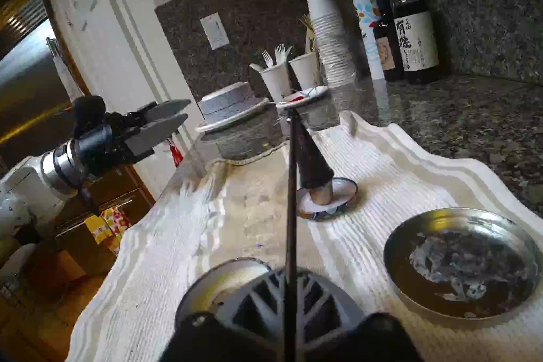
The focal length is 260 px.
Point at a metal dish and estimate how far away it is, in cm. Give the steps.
Position in the image: (210, 290)
Edge pixels: (175, 319), (255, 258)
Size in pixels = sqrt((255 - 175)**2 + (319 - 258)**2) = 101 px
True size ~ 5.4 cm
Distance = focal length * true size / size in pixels = 260 * 5.4 / 101 = 13.9 cm
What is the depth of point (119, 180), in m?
1.76
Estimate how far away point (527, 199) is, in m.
0.16
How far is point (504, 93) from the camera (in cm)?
31.4
